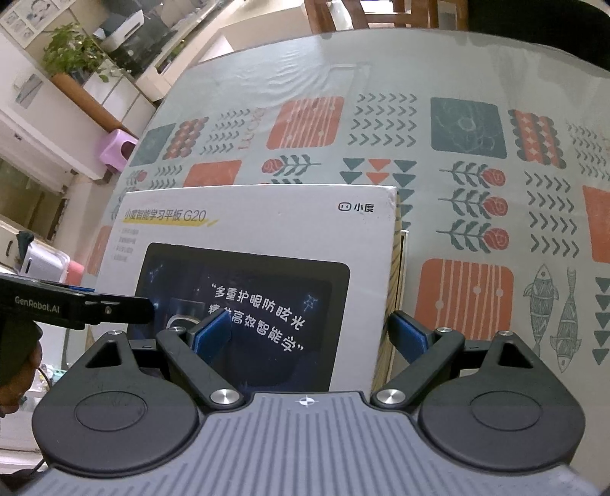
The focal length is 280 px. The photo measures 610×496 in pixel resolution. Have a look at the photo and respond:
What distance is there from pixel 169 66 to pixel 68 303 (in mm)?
2797

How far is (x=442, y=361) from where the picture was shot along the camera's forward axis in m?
0.07

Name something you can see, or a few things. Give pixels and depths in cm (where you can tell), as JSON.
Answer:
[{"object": "plant", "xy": [73, 52]}, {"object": "box", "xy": [267, 228], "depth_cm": 15.0}, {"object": "tablecloth", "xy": [476, 190], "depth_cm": 27.8}, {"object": "purple stool", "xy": [119, 149], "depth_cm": 184.8}]

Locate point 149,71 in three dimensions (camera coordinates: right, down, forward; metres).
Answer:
(-1.393, -1.522, 1.839)

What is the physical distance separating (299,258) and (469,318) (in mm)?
200

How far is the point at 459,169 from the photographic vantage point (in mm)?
294

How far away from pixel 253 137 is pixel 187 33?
9.410ft

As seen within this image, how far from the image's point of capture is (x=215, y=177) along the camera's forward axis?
1.330 feet

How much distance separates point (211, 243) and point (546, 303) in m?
0.31

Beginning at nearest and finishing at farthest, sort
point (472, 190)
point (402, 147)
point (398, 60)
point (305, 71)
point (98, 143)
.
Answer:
point (472, 190) < point (402, 147) < point (398, 60) < point (305, 71) < point (98, 143)

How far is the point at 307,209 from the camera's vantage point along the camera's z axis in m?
0.14

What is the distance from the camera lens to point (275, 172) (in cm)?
37.2

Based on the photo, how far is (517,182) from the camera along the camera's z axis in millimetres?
264

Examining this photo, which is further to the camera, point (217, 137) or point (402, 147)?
point (217, 137)

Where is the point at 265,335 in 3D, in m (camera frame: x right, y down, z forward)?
(-0.022, 0.045, 0.134)

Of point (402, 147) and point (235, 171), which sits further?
point (235, 171)

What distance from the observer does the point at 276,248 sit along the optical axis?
0.14 meters

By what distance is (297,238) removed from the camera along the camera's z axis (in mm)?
142
